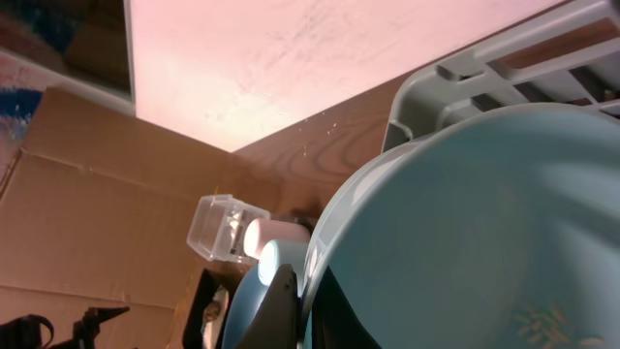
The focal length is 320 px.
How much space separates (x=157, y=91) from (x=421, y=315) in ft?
2.726

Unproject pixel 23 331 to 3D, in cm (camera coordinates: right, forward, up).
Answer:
(-55.5, 61.1, -30.9)

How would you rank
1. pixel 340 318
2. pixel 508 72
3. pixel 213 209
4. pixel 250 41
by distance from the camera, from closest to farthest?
pixel 340 318
pixel 508 72
pixel 250 41
pixel 213 209

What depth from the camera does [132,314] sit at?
1.057 m

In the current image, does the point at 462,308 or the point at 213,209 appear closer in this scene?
the point at 462,308

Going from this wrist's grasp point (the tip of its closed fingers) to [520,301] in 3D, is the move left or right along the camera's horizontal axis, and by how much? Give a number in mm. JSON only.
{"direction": "right", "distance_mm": 99}

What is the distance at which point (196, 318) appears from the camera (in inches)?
31.32

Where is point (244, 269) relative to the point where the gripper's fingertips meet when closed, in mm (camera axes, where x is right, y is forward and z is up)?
(-137, 593, -175)

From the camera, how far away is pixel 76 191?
39.48 inches

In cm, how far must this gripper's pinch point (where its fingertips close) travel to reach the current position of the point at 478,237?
9.0

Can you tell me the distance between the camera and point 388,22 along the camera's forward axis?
1.133 ft

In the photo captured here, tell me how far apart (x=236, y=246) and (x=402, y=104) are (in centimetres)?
46.8

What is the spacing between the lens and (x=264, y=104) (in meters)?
0.668

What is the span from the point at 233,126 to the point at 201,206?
24.3cm

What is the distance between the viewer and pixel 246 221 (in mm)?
629

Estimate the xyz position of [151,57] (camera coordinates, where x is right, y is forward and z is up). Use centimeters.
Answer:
(-30.5, 61.2, 22.6)

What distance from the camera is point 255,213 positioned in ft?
2.104

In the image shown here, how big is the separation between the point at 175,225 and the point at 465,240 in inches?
45.18

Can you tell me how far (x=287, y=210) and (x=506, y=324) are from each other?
47.8 cm

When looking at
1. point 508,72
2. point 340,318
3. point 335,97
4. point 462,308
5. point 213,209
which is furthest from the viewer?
point 213,209

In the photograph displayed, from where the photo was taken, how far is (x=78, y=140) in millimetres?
1015

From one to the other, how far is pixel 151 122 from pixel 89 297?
0.610 meters

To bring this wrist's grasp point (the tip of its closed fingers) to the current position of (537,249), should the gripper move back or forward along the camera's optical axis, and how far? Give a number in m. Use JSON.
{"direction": "forward", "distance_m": 0.046}

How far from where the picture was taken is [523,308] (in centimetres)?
14.4

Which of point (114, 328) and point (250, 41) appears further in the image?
point (114, 328)

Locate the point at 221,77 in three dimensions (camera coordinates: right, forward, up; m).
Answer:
(-0.165, 0.603, 0.184)

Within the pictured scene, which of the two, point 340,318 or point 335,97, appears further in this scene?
point 335,97
